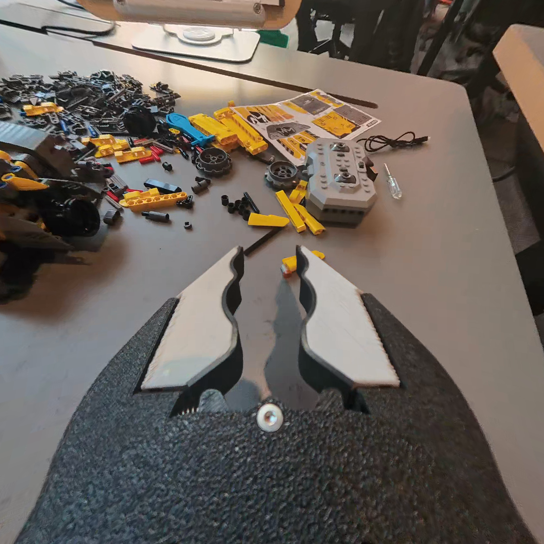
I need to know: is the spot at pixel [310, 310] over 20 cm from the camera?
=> No.
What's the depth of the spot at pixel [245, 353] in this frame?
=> Along the camera's viewing axis, the spot at pixel [245, 353] is 16.4 cm out.
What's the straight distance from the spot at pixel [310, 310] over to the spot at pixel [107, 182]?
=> The direct distance between the spot at pixel [310, 310] and the spot at pixel [107, 182] works out to 25.9 cm.
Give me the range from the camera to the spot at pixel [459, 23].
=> The spot at pixel [459, 23] has a depth from the camera of 185.5 cm.
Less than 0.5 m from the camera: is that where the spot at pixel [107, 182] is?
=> Yes.
